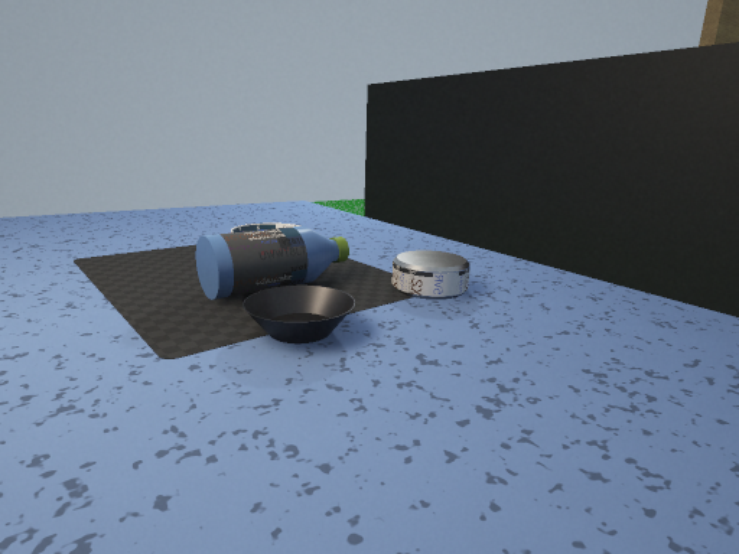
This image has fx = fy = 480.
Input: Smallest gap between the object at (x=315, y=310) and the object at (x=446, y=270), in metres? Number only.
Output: 0.094
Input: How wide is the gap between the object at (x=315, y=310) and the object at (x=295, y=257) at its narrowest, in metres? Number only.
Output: 0.046
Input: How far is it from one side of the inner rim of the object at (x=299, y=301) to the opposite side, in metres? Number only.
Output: 0.092
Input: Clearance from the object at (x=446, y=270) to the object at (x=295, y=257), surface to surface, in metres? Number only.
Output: 0.056
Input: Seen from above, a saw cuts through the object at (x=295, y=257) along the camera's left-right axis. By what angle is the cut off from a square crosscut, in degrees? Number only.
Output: 52
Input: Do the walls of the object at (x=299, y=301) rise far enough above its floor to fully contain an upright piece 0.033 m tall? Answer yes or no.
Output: no
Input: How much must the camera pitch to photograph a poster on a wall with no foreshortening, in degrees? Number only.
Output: 16
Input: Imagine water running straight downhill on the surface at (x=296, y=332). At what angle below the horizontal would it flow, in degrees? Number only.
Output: 52
